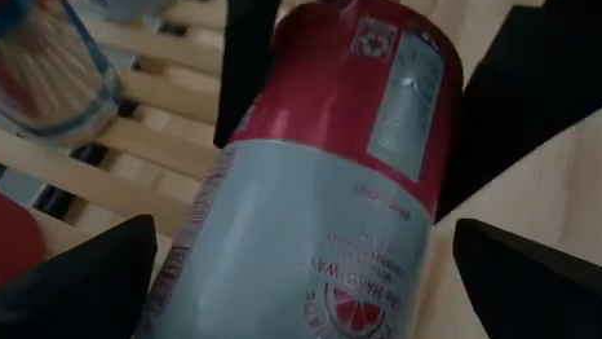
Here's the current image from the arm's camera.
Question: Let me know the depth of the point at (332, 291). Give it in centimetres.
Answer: about 8.2 centimetres

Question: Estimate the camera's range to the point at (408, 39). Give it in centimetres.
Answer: about 11.1 centimetres

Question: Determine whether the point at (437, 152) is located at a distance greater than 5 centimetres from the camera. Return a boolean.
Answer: true

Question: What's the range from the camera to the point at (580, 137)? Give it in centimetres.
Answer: about 35.9 centimetres

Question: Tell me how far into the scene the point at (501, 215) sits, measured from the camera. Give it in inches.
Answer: about 13.1 inches

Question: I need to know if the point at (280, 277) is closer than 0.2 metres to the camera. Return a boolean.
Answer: true

